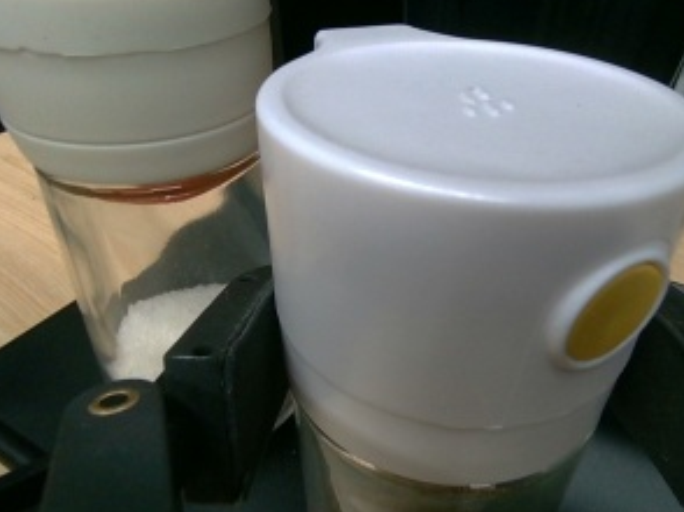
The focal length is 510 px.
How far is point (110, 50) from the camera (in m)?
0.08
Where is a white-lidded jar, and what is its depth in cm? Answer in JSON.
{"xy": [124, 68], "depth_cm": 8.6}
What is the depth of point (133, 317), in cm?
12.6
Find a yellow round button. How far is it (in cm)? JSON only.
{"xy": [615, 315], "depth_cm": 4.8}
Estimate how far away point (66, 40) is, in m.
0.08
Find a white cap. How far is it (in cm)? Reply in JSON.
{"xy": [501, 224], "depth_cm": 4.0}
